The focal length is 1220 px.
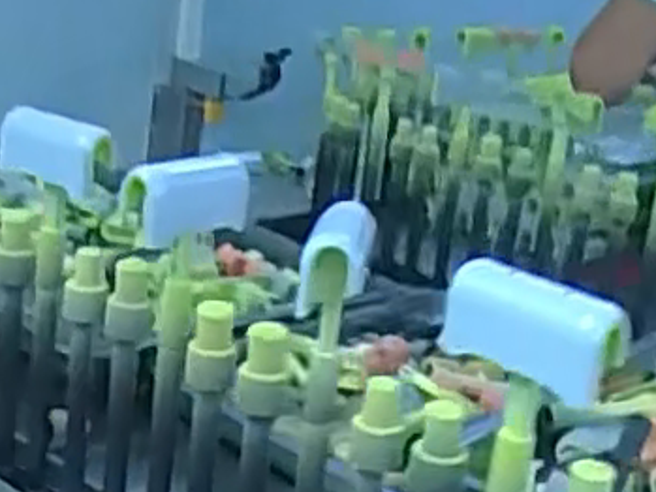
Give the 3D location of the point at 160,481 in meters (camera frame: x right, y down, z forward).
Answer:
(-0.111, 0.156, 0.809)

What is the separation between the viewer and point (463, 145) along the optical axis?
4.310 feet

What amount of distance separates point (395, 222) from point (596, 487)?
1.06 meters

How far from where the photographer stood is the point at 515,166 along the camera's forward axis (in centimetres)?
124.3

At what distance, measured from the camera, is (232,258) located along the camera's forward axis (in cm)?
117.7

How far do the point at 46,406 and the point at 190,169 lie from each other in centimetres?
27.8

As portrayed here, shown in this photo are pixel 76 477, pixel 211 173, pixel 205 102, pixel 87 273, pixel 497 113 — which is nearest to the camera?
pixel 211 173

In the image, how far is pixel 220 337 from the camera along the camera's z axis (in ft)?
2.04

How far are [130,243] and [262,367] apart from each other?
4.36 inches

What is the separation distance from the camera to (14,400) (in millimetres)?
839

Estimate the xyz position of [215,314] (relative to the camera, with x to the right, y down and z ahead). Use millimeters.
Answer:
(-58, 35, 622)

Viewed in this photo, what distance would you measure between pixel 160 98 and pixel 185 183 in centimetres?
91.8

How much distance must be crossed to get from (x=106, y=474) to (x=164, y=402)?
0.344 ft

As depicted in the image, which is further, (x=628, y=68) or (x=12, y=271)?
(x=628, y=68)

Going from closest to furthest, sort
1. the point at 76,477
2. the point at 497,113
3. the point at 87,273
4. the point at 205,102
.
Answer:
the point at 87,273 < the point at 76,477 < the point at 497,113 < the point at 205,102

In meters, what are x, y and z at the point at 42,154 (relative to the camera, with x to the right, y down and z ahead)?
(-0.161, -0.051, 0.687)

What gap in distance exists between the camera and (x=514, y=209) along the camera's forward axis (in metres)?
1.33

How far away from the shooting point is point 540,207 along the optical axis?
1.32 meters

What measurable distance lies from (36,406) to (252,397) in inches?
11.19

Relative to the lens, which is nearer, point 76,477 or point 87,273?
point 87,273

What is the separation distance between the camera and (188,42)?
140.7 cm

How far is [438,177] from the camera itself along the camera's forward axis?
140.7 cm

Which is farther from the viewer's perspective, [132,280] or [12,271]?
[12,271]
